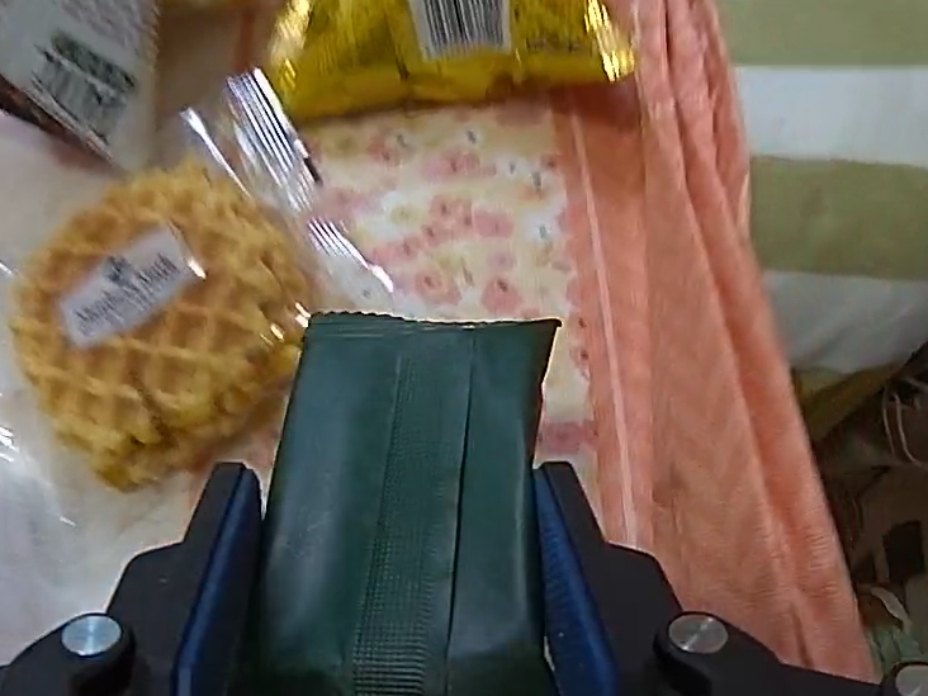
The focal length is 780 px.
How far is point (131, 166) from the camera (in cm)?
23.9
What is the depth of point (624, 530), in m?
0.181
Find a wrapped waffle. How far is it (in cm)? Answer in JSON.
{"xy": [157, 339], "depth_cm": 19.5}
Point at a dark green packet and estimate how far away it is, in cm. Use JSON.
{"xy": [411, 541], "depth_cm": 10.6}
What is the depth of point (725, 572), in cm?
12.4
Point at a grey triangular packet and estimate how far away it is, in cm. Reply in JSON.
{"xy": [81, 19], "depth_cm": 21.2}
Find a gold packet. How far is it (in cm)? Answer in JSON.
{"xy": [449, 19], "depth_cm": 22.9}
